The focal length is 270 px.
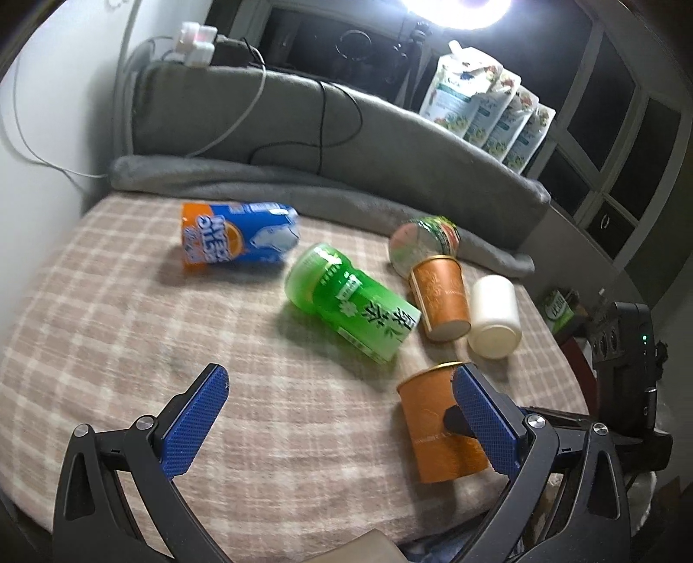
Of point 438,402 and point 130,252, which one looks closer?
point 438,402

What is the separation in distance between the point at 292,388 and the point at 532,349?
0.39 metres

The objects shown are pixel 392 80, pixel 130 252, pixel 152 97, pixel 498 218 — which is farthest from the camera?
pixel 498 218

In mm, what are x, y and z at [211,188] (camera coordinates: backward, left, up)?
(-337, 190, 146)

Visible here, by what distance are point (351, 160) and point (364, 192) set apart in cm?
5.8

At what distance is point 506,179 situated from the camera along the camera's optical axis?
1.344 feet

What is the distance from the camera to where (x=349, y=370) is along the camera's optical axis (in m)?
0.23

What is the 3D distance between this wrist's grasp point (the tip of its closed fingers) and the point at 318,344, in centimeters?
11.8

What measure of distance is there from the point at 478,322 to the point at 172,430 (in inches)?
12.19

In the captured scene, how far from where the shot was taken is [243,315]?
9.38 inches

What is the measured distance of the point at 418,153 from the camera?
37.9 cm

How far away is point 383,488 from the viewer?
0.16 m

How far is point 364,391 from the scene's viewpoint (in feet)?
0.73

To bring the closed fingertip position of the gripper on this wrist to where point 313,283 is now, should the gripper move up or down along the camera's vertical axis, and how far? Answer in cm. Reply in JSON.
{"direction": "up", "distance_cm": 3.9}

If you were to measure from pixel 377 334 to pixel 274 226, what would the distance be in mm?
145

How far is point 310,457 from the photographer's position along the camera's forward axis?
16.6 cm

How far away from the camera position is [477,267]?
480mm

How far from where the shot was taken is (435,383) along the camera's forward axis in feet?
0.57

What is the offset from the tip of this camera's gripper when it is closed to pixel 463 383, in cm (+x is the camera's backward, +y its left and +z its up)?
(3.1, -5.2, -0.6)

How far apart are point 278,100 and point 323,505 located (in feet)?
1.50

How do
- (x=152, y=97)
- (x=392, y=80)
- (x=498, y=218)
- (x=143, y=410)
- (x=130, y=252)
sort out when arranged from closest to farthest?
(x=143, y=410)
(x=130, y=252)
(x=152, y=97)
(x=392, y=80)
(x=498, y=218)

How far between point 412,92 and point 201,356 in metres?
0.53

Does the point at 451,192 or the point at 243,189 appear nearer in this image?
the point at 243,189

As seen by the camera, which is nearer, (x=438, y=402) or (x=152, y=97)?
(x=438, y=402)

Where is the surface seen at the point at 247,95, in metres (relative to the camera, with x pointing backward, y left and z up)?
(-0.292, 0.135, 0.276)

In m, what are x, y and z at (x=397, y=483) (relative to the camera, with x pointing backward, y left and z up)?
(-0.166, -0.044, -0.155)

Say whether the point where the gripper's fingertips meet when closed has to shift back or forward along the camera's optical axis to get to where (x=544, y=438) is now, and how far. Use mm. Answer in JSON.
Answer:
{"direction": "back", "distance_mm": 77}
